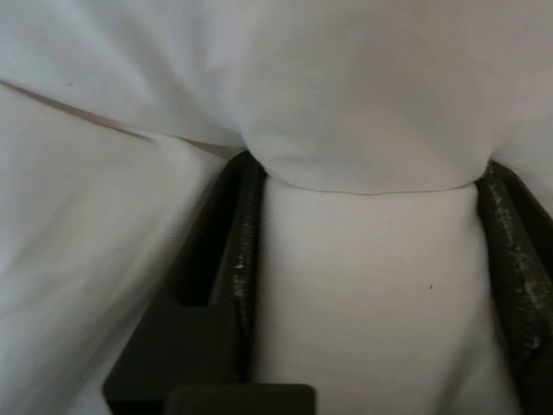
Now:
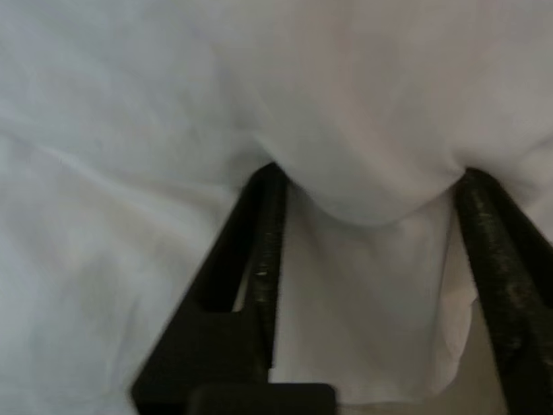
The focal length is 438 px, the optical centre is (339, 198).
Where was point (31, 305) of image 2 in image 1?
out of view
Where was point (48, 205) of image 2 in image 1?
out of view
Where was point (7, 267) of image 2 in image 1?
out of view
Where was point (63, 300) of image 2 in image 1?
out of view
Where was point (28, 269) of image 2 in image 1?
out of view
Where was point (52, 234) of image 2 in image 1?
out of view
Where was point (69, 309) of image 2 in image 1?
out of view
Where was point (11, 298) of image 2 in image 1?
out of view
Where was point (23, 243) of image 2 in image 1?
out of view
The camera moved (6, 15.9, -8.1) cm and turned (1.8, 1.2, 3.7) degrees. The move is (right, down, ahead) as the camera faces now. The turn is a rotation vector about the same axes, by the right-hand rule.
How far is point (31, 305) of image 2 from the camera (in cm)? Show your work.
In image 1: out of view, so can't triangulate
Estimated depth ≈ 15.4 cm
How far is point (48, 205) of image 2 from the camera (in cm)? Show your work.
In image 1: out of view, so can't triangulate
Estimated depth ≈ 15.3 cm
